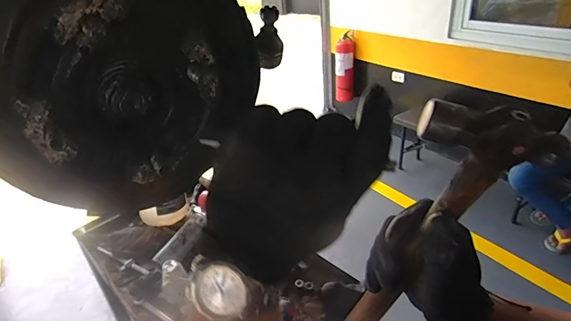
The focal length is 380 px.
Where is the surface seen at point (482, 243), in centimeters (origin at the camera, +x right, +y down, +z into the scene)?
(104.2, 44.4, 207.8)

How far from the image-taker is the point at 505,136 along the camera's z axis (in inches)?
10.06

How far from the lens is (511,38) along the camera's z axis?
2259mm

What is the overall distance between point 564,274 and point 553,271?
0.149 ft

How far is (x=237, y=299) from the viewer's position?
239 millimetres

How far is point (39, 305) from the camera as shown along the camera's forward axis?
200.2 centimetres

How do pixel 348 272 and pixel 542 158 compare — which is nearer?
pixel 542 158

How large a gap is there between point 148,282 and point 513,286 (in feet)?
5.675

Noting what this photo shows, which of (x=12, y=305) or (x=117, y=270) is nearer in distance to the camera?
(x=117, y=270)

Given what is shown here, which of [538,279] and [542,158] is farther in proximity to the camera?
[538,279]

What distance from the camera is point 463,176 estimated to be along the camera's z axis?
0.287 meters

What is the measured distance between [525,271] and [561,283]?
147 mm

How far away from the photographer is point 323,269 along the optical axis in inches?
38.44

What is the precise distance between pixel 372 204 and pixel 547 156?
0.672m

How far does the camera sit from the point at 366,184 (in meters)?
0.916

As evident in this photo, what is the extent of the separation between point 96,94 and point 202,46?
8.0cm

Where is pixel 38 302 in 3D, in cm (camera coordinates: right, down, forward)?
(-139.0, 79.6, 202.9)

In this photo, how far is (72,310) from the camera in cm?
191.6

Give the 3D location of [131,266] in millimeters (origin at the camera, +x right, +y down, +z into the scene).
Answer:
(-442, 303, 1054)

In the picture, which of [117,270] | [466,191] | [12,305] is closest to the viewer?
[466,191]

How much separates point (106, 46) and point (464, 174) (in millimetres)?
263

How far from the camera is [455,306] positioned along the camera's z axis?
1.167 ft

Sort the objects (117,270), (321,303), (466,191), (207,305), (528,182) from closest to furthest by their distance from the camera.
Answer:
1. (207,305)
2. (466,191)
3. (321,303)
4. (117,270)
5. (528,182)
